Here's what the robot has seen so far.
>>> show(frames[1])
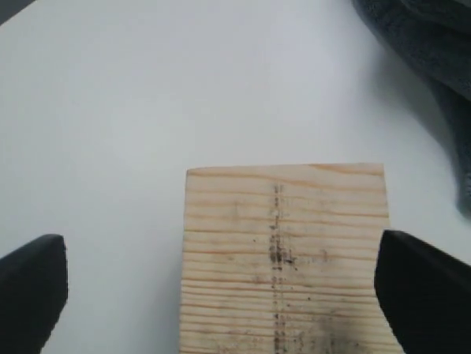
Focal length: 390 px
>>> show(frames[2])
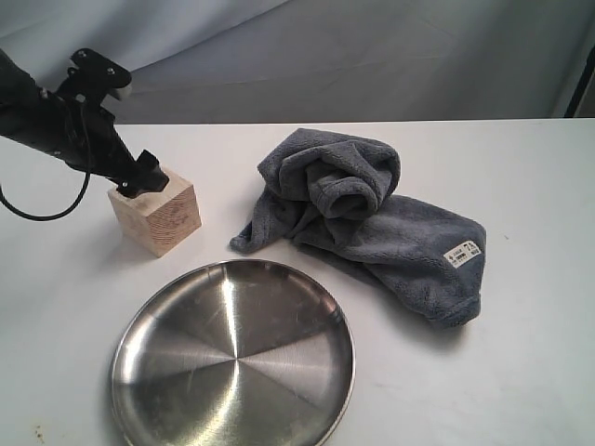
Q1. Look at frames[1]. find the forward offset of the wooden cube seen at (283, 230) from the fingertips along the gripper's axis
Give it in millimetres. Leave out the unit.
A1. 32

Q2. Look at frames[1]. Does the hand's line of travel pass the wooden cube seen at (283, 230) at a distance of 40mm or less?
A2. yes

